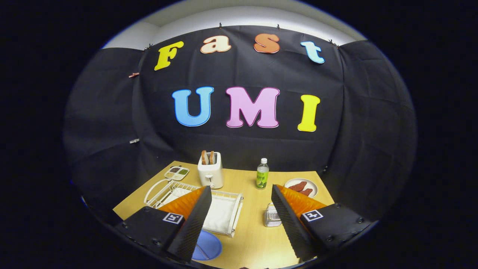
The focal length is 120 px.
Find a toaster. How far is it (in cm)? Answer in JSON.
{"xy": [210, 172], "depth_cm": 57.2}
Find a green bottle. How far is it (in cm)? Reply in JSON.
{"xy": [262, 175], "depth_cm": 58.7}
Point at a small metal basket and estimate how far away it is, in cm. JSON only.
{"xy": [272, 215], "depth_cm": 37.6}
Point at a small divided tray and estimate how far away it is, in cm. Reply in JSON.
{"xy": [177, 172], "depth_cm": 72.4}
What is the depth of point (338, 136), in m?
0.821
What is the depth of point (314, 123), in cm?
79.0
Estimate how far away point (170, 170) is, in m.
0.738
